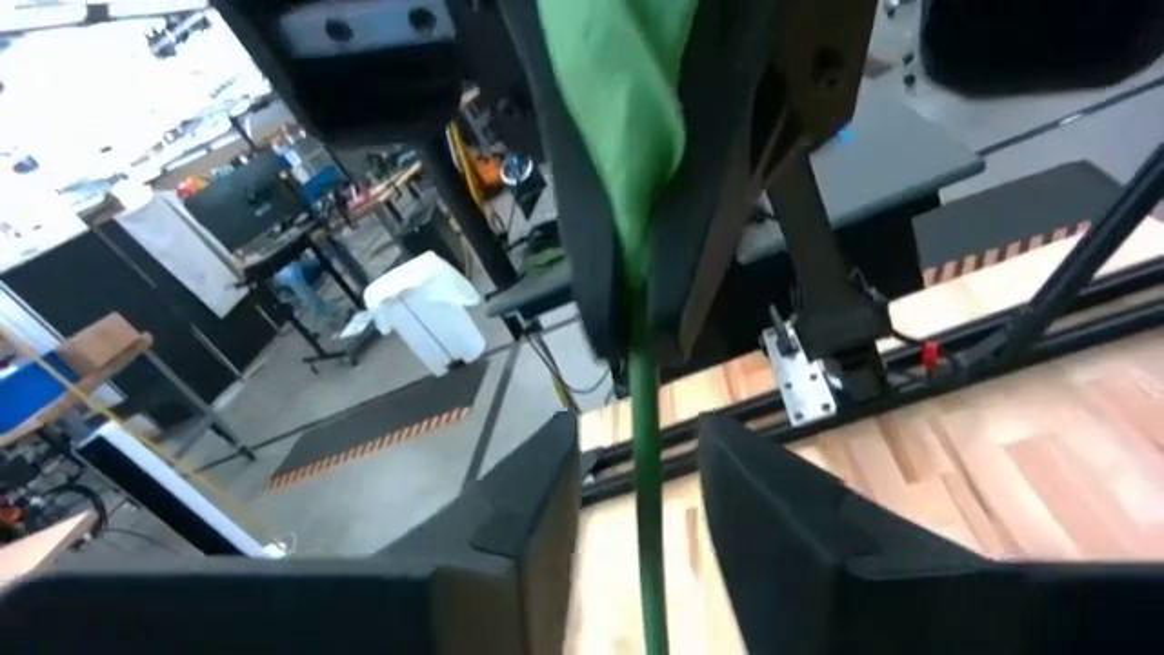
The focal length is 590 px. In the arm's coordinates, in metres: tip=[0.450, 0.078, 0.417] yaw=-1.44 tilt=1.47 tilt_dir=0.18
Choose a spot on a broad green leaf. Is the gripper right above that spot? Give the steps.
Broad green leaf: pixel (628, 110)
Where the gripper would land: below the picture
Offset right in the picture ≈ 0.023 m
Offset up in the picture ≈ -0.013 m (measured parallel to the ground, though from here the point appears above the landing spot)
Picture right, in the arm's axes = (cos(yaw), sin(yaw)) = (cos(-1.44), sin(-1.44)) = (0.130, -0.991)
Picture up, in the arm's axes = (-sin(yaw), cos(yaw)) = (0.991, 0.130)
Move = offset right × picture right + offset up × picture up = 0.023 × (0.130, -0.991) + (-0.013) × (0.991, 0.130) = (-0.010, -0.024) m
Target = tip + move = (0.450, 0.078) + (-0.010, -0.024) = (0.440, 0.054) m
Distance to move = √((-0.010)² + (-0.024)²) = 0.026 m
Lined up (within 0.02 m)? 0.026 ≥ 0.02, so no
